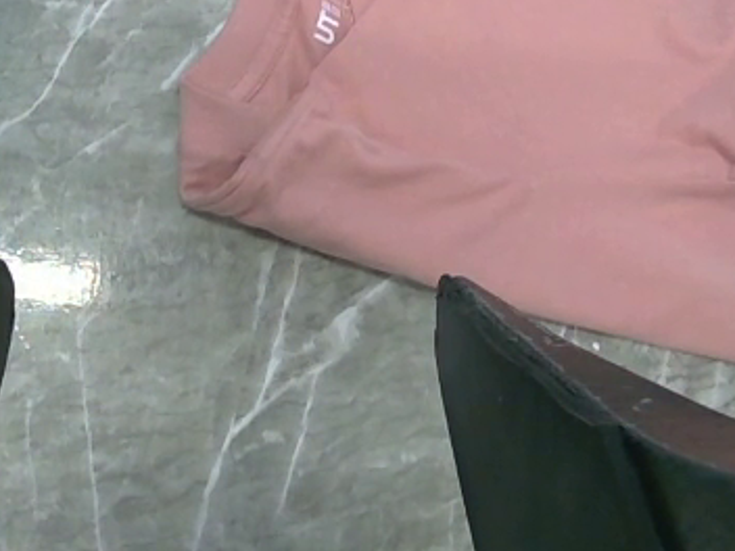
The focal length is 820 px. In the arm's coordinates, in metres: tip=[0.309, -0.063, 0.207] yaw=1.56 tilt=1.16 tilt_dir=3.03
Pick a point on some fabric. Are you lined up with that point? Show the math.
Fabric: at (514, 63)
Going straight down, the gripper lands at: (138, 360)
Error right in the picture ≈ 0.169 m
Error up in the picture ≈ 0.141 m
Picture right, in the arm's axes = (cos(yaw), sin(yaw)) = (cos(1.56), sin(1.56)) = (0.011, 1.000)
Picture up, in the arm's axes = (-sin(yaw), cos(yaw)) = (-1.000, 0.011)
Move = error right · picture right + error up · picture up = 0.169 · (0.011, 1.000) + 0.141 · (-1.000, 0.011) = (-0.139, 0.171) m
Goal = tip + move = (0.309, -0.063) + (-0.139, 0.171) = (0.170, 0.108) m
Distance to move = √((-0.139)² + 0.171²) = 0.220 m
Lined up (within 0.02 m)? 0.220 ≥ 0.02, so no
